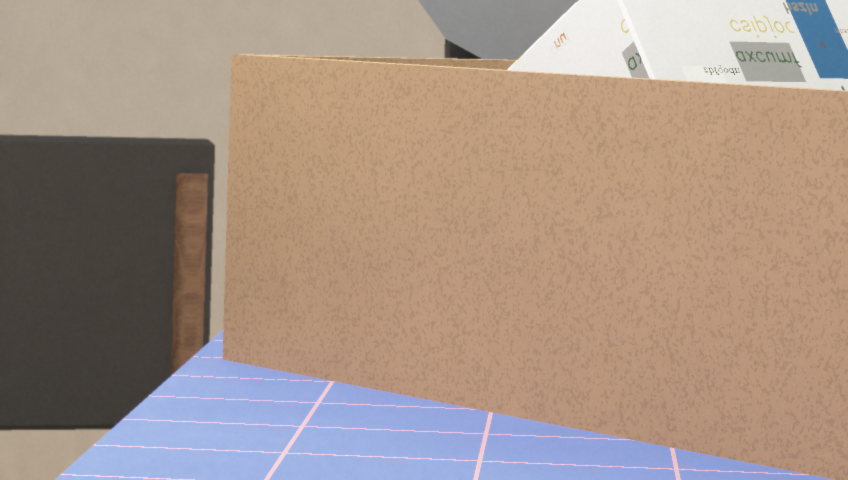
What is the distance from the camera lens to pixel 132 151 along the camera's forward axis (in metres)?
2.69

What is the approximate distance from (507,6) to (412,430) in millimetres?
304

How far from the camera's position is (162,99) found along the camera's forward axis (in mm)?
3758

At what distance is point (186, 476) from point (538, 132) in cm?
13.2

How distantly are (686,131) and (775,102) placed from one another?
2.6 cm

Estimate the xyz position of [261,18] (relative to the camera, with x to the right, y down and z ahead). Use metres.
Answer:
(-0.195, -0.265, 3.686)

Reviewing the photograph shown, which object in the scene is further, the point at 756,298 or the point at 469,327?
the point at 469,327

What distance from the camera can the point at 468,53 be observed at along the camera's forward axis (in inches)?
37.74

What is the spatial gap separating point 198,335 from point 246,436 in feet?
6.87

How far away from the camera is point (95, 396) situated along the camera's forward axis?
2701mm

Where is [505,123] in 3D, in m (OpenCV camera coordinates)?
(0.018, -0.025, 0.671)

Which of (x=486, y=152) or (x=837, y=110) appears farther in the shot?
(x=486, y=152)

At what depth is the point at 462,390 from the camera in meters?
0.68

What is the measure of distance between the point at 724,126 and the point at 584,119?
4.2 centimetres

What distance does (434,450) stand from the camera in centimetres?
61.6

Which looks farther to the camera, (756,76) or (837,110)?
(756,76)

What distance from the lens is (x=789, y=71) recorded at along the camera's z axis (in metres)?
0.71

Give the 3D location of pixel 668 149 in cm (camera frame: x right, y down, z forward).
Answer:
(5.0, -1.9, 63.0)

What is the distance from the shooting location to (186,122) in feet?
12.28

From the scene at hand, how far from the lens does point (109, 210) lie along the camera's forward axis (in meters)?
2.69

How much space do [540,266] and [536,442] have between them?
0.05 meters
